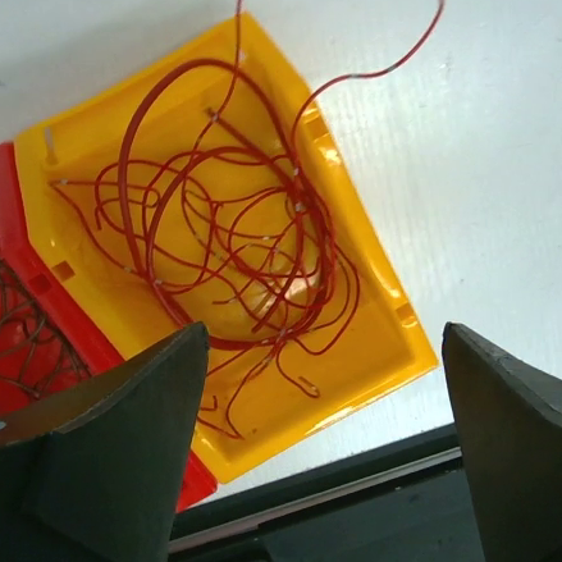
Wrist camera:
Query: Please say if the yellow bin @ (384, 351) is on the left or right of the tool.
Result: Pretty sure it's right.
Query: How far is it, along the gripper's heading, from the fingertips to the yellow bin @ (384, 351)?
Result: Close to 4.4 cm.
